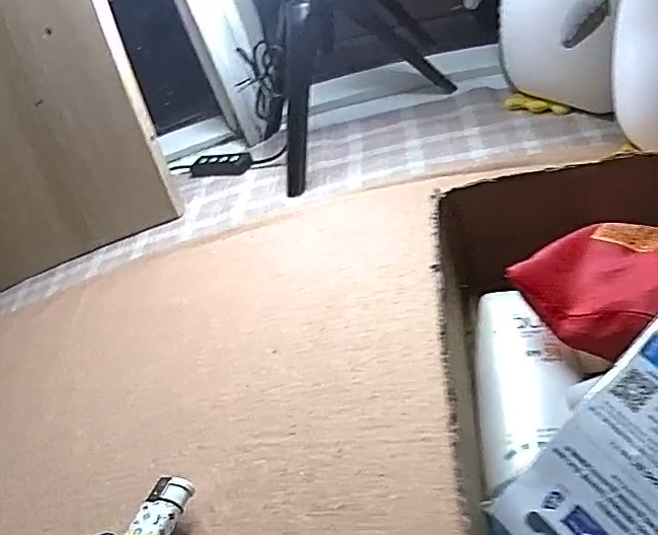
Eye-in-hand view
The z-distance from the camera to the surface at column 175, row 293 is 0.448 m.
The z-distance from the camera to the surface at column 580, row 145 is 0.440 m.
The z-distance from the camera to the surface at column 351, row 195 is 0.467 m.
